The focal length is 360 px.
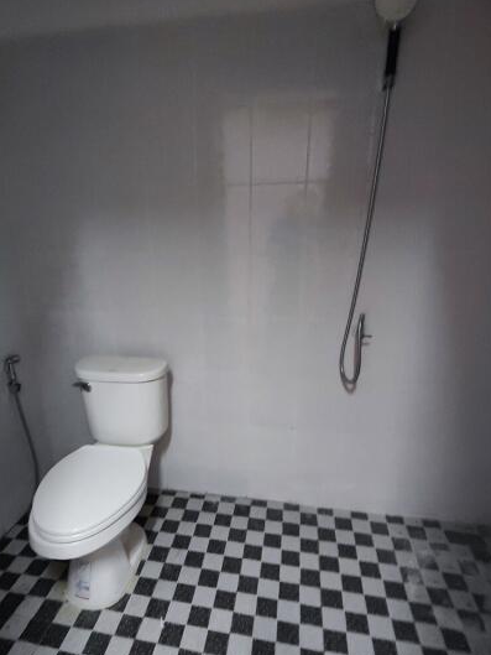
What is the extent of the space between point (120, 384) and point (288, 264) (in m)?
0.80

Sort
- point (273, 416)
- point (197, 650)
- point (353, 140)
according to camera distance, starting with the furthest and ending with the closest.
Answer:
point (273, 416)
point (353, 140)
point (197, 650)

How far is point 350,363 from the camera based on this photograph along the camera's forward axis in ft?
4.88

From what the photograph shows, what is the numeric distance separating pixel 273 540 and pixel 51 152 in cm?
180

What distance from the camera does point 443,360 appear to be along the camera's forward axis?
1446mm

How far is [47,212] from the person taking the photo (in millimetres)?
1447

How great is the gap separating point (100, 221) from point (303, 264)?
0.82 metres

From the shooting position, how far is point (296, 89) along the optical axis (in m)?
1.27

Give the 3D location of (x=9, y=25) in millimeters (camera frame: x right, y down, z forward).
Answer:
(-840, -1061, 1290)

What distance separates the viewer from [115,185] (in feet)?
4.59

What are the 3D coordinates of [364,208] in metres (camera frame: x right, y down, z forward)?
(0.41, -0.41, 1.34)

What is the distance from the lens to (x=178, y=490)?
1747 millimetres

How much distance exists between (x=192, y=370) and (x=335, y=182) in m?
0.91

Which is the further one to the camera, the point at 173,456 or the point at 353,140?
the point at 173,456

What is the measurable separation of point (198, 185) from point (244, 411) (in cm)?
94

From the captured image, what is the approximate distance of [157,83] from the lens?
1310 mm

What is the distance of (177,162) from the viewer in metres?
1.36

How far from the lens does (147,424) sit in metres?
1.42

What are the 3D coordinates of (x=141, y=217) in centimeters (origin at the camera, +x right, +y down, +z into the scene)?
(-41, -42, 142)

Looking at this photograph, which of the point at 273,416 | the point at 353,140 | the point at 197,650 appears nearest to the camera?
the point at 197,650

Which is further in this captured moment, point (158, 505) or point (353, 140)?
point (158, 505)

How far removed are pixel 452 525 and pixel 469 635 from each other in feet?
1.63

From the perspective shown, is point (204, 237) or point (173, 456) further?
point (173, 456)
